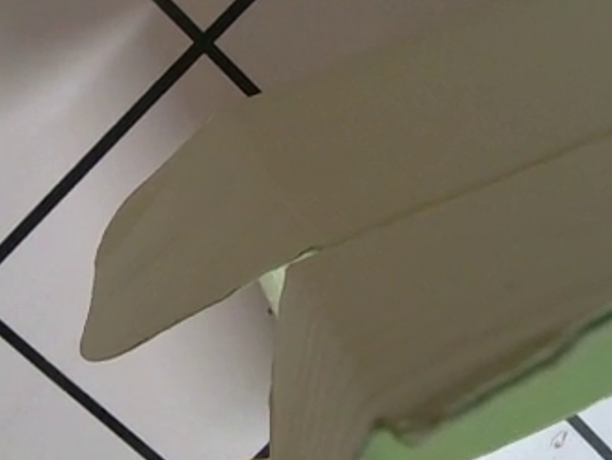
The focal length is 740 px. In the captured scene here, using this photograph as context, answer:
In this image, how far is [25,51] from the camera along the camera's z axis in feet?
0.648

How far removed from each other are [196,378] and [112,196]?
0.198 ft

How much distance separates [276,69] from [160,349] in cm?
8.9

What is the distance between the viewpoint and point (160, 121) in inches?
8.16

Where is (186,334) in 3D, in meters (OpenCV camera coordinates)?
(-0.036, 0.031, 0.218)

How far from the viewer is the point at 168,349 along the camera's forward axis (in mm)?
218

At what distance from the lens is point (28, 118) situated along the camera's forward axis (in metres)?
0.201

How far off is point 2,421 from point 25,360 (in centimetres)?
2.0

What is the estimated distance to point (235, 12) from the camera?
8.12 inches

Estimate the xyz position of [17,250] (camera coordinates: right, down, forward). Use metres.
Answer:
(-0.082, 0.006, 0.206)

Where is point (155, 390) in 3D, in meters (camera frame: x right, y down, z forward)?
(-0.046, 0.048, 0.219)

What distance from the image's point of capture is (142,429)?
0.221 m

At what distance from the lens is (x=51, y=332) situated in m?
0.211

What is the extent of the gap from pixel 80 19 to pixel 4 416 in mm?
117

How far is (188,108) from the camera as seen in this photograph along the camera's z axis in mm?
208

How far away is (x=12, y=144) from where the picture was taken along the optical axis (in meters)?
0.201

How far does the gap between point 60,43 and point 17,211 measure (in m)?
0.048
